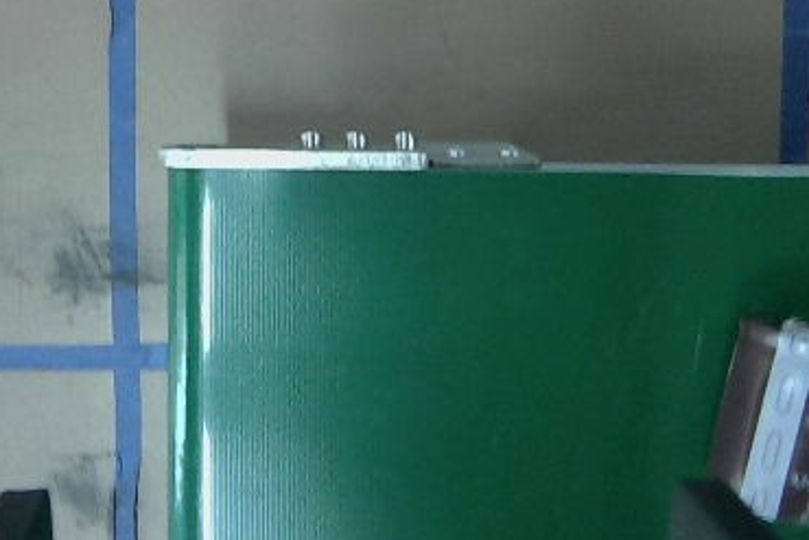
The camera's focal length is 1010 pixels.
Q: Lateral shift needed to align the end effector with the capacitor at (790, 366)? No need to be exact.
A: 13cm to the right
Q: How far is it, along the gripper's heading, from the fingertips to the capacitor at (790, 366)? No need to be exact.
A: around 13cm
